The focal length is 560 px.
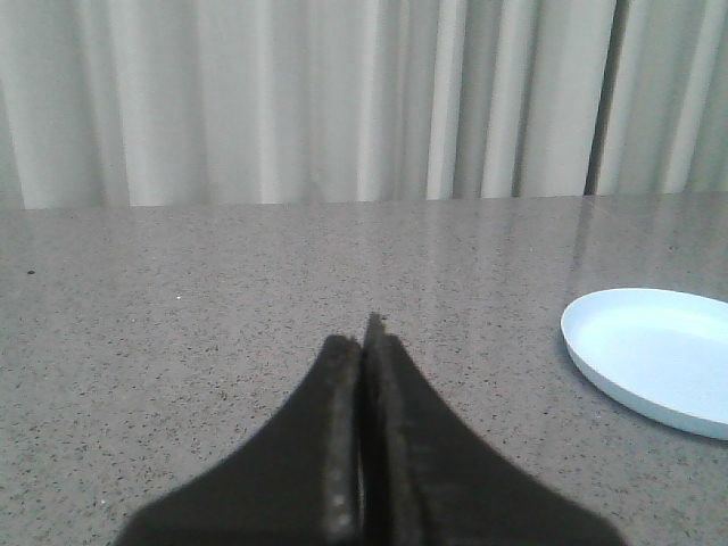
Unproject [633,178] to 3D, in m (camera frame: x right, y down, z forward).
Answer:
(0.412, -0.107, 0.864)

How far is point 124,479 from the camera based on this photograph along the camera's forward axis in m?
0.312

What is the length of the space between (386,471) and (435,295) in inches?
17.75

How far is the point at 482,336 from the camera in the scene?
0.457 meters

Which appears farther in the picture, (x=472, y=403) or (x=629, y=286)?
(x=629, y=286)

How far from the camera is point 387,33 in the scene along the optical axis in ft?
2.355

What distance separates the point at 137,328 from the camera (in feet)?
1.522

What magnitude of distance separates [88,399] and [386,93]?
1.735ft

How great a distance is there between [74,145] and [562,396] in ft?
2.171

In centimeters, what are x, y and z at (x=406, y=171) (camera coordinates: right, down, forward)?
(6.1, -11.2, 81.3)

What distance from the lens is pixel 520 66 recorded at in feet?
2.516

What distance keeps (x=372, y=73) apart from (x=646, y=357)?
477 millimetres

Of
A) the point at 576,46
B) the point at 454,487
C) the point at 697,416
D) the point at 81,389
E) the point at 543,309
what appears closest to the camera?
the point at 454,487

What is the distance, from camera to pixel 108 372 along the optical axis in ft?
1.330

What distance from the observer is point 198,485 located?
65 millimetres

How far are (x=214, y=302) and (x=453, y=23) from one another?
18.64 inches

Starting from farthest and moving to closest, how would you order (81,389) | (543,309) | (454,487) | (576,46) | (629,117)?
(629,117), (576,46), (543,309), (81,389), (454,487)

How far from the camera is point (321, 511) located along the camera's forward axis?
6.0 centimetres

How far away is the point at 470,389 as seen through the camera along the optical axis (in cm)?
39.1

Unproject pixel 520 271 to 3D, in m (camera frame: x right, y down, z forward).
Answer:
(0.161, 0.024, 0.578)

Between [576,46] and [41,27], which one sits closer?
[41,27]

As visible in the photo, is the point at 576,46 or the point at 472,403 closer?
the point at 472,403
